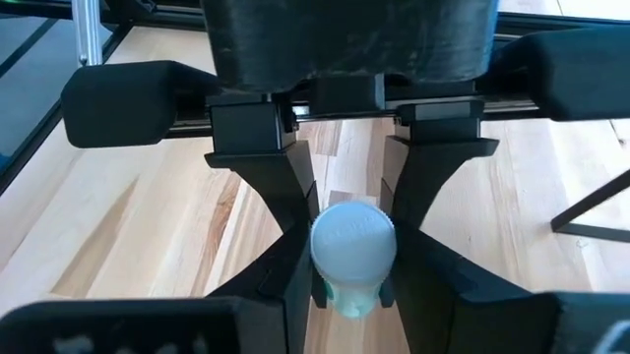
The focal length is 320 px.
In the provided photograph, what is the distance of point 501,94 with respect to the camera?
10.8 cm

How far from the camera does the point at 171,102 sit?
3.68 inches

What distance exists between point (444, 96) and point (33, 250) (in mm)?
351

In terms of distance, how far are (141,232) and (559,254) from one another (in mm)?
365

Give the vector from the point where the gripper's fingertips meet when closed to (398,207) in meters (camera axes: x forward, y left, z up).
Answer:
(0.012, -0.019, 0.007)

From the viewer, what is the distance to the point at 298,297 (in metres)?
0.074

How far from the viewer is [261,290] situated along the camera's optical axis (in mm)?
61

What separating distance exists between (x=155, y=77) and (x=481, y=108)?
0.341 ft

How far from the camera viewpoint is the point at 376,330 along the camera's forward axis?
241mm

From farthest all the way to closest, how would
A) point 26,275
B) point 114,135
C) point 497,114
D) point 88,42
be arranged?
point 88,42 > point 26,275 > point 497,114 > point 114,135

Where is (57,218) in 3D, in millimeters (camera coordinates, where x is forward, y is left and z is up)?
(291, 245, -39)

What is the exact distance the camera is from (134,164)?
1.056ft

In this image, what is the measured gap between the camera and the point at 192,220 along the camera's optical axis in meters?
0.289

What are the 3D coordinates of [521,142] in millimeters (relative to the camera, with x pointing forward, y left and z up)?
(330, -208, 37)

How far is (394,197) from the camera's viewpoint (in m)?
0.119

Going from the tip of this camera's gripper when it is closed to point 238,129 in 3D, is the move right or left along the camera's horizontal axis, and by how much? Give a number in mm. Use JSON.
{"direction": "left", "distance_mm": 36}

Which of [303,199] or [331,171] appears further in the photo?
[331,171]

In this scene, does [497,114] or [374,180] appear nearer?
[497,114]

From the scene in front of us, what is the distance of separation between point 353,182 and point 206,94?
0.219 m

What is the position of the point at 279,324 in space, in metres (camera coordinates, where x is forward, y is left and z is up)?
(0.056, 0.007, -0.026)

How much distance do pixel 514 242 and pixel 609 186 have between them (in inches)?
3.19

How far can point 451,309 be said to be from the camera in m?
0.061

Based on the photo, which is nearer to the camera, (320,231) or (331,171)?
(320,231)

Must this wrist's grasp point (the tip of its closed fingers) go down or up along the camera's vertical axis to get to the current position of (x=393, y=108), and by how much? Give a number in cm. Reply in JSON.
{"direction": "up", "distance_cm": 4.3}

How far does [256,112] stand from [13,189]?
354 mm

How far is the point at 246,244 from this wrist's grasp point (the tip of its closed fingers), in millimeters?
189

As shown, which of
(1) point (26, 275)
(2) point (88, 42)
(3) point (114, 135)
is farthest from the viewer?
(2) point (88, 42)
